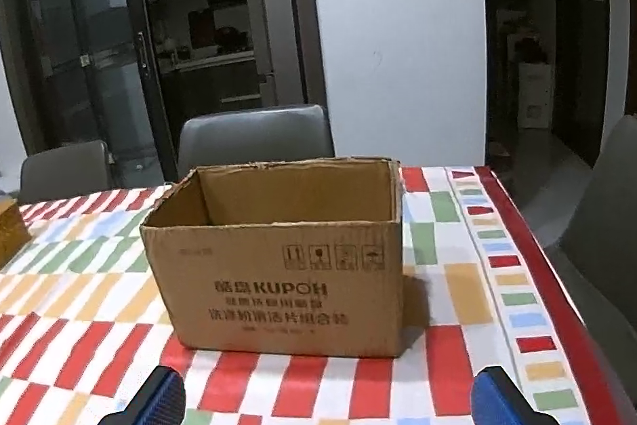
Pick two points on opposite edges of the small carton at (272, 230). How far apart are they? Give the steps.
Real size ≈ 20.3 cm
Edge pixels: (272, 163), (272, 352)
Size in pixels = 352 - 163 = 189 px
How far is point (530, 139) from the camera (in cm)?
305.7
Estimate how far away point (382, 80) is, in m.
1.40
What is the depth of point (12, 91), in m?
1.51
